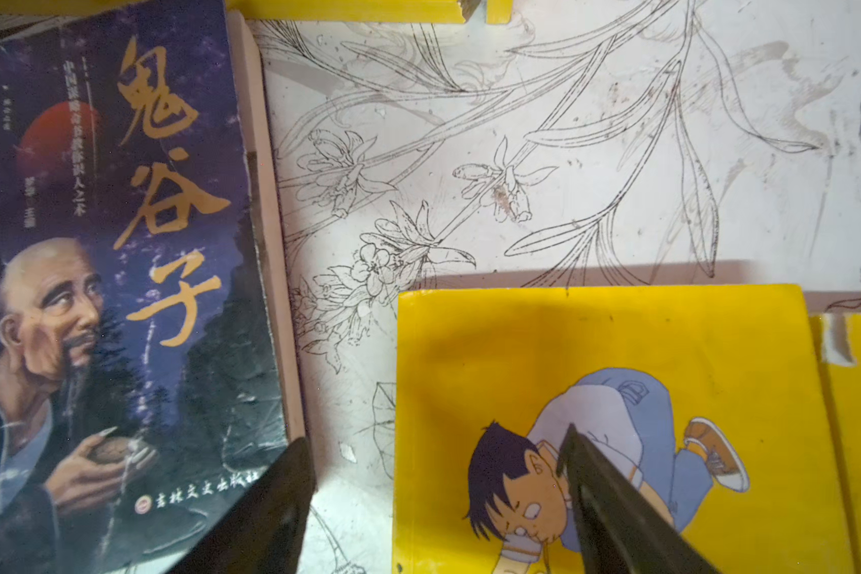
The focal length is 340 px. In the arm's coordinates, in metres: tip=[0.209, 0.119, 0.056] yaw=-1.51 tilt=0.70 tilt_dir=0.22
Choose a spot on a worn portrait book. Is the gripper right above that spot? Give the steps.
Worn portrait book: at (678, 374)
Spot straight below the gripper: (447, 426)
Gap right in the picture ≈ 0.082 m
Gap up in the picture ≈ 0.018 m
Picture right, in the arm's axes = (cos(yaw), sin(yaw)) = (cos(-1.51), sin(-1.51)) = (0.061, -0.998)
Picture up, in the arm's axes = (-sin(yaw), cos(yaw)) = (0.998, 0.061)
Move = gap right × picture right + gap up × picture up = 0.082 × (0.061, -0.998) + 0.018 × (0.998, 0.061) = (0.023, -0.081) m
Goal = tip + move = (0.209, 0.119) + (0.023, -0.081) = (0.232, 0.038) m
Length of the move = √(0.023² + (-0.081)²) = 0.084 m
Lined up (within 0.02 m)? 0.084 ≥ 0.02, so no
